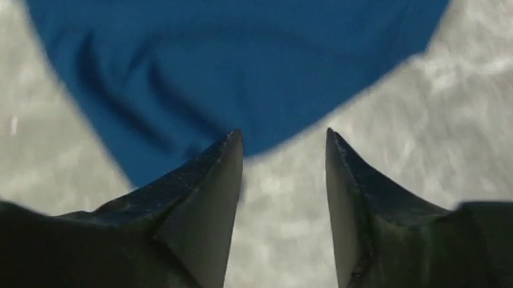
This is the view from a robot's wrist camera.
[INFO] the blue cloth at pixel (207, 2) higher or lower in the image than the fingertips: higher
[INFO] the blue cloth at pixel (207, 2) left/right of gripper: left
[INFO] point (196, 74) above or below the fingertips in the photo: above
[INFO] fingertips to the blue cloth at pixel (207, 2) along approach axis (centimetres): 14
